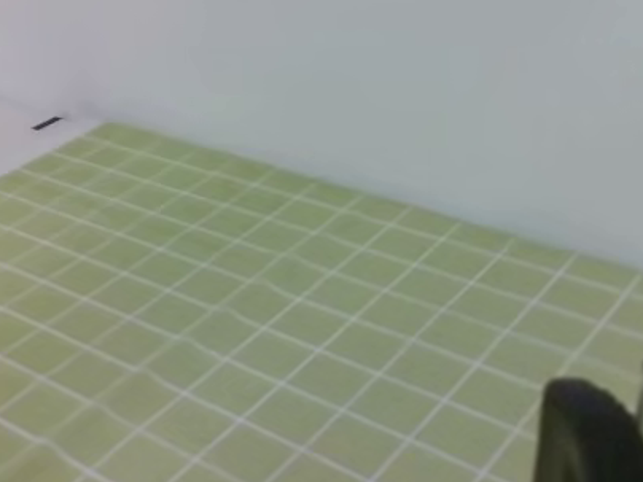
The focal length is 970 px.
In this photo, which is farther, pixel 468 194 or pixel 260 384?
pixel 468 194

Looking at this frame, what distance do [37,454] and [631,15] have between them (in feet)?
1.446

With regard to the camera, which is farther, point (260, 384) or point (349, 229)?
point (349, 229)

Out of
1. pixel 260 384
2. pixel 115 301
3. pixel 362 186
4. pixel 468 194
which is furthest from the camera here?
pixel 362 186

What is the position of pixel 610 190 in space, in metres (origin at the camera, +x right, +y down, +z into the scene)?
(0.197, -0.035, 0.668)

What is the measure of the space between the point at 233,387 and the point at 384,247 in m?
0.183

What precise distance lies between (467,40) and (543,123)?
7.8 centimetres

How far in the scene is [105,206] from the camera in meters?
0.813

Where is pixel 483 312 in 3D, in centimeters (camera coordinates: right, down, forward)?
(10.7, 4.8, 64.6)

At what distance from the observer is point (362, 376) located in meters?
0.599

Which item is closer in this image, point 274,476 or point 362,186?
point 274,476

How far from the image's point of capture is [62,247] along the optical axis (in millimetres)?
761

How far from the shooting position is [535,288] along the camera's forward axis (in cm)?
66.6

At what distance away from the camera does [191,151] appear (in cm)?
88.6

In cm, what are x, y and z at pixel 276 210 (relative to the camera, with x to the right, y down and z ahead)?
(-3.7, -2.5, 78.3)

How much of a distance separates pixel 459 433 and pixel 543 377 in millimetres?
71

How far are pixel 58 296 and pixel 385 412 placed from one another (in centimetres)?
27.2

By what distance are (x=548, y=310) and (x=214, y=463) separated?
0.246m

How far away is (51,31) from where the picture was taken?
96.0cm

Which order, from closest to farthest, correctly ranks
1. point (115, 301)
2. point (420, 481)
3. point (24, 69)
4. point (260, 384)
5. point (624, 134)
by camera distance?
point (420, 481)
point (260, 384)
point (624, 134)
point (115, 301)
point (24, 69)

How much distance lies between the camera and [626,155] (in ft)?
2.126

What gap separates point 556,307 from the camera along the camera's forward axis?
647 mm

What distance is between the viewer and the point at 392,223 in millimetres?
752
